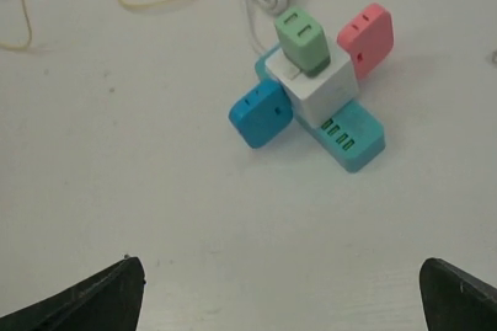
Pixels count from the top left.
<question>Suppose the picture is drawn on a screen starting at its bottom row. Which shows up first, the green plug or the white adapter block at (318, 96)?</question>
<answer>The white adapter block</answer>
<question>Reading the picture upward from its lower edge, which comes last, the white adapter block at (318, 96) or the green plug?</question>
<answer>The green plug</answer>
